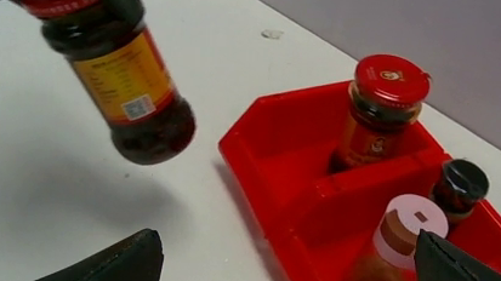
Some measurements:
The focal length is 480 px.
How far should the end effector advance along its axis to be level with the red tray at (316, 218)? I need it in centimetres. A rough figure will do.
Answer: 15
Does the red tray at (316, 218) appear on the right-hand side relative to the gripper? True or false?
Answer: True
